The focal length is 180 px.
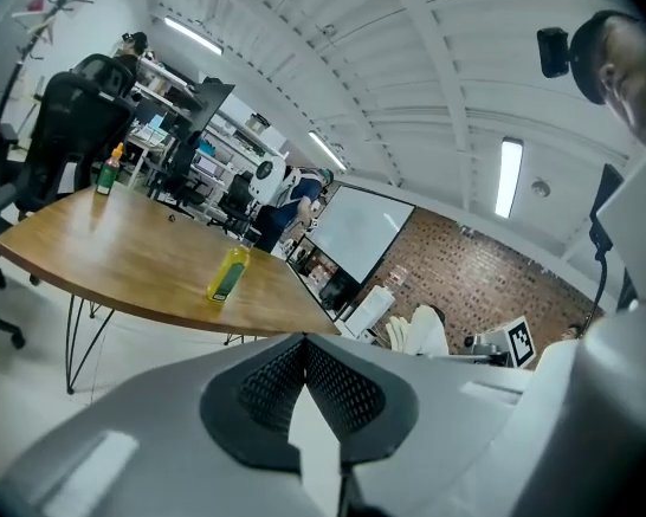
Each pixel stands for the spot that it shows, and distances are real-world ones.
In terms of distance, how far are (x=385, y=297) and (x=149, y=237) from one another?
275.6 cm

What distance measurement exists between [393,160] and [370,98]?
1349mm

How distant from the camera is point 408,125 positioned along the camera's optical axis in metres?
2.011

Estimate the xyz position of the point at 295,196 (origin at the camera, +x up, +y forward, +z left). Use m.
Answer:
(0.543, 1.499, 0.240)

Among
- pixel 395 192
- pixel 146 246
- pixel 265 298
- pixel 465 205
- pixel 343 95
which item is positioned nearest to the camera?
pixel 146 246

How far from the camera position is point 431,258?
271.6cm

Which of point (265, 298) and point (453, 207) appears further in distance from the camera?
point (453, 207)

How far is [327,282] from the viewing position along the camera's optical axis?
3194mm

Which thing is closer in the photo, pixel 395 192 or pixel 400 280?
pixel 400 280

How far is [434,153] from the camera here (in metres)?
2.179

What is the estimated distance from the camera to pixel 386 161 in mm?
3010

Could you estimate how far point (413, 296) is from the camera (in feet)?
8.822

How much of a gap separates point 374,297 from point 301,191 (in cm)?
194.3

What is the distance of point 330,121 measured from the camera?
2907mm

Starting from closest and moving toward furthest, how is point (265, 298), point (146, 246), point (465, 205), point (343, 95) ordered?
point (146, 246), point (265, 298), point (343, 95), point (465, 205)

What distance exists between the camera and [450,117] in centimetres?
147.1

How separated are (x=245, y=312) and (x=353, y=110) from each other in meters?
2.973

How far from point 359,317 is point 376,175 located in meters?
3.198

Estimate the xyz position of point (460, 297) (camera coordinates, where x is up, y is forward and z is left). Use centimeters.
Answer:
(-58.1, 226.9, -199.9)

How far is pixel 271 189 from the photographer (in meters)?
1.318

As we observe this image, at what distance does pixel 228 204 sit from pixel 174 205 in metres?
0.984

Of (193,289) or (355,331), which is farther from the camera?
(355,331)

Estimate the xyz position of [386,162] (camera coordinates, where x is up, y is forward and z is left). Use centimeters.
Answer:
(177.8, 302.9, -121.8)
